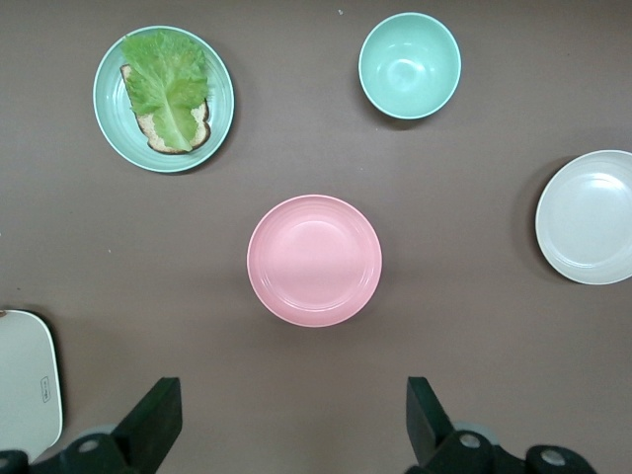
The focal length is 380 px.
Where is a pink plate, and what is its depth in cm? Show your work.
Location: (314, 259)
Endpoints: (247, 261), (381, 261)
Size in pixels = 381 - 247 = 134 px
Actual size ≈ 19.6 cm
Distance = focal length · actual size / size in pixels = 380 · 19.6 / 134 = 55.6 cm
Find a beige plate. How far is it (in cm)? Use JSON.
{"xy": [588, 218], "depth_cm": 56.0}
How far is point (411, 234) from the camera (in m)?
0.579
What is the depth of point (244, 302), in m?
0.596
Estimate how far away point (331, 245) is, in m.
0.579
